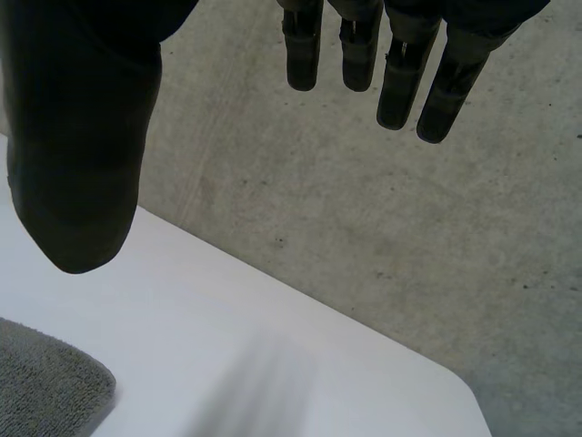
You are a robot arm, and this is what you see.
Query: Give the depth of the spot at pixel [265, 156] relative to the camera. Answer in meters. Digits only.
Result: 0.692
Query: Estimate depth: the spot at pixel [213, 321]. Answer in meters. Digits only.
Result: 0.512
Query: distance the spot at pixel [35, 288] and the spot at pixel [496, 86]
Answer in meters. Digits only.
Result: 0.726
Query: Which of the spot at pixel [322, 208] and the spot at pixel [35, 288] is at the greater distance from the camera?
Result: spot at pixel [322, 208]
